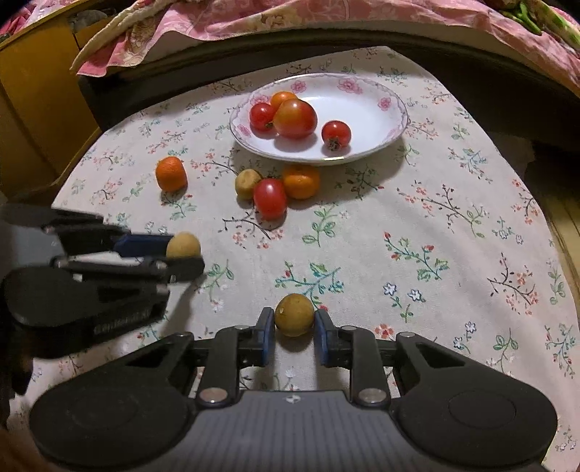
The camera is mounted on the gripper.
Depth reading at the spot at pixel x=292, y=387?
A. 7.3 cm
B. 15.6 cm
B
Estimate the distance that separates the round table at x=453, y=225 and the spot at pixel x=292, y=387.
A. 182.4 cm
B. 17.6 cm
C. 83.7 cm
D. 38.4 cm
B
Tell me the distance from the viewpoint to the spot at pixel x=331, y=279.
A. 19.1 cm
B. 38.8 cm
A
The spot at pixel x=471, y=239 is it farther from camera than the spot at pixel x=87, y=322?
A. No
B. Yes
B
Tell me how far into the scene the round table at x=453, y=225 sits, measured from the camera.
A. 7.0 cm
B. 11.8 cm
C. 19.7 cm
C
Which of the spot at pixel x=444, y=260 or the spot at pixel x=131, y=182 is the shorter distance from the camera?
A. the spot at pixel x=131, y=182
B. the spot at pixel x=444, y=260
B
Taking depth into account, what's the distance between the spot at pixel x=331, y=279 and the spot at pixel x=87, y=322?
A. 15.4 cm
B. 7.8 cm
A
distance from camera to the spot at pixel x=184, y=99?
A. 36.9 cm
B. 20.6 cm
A
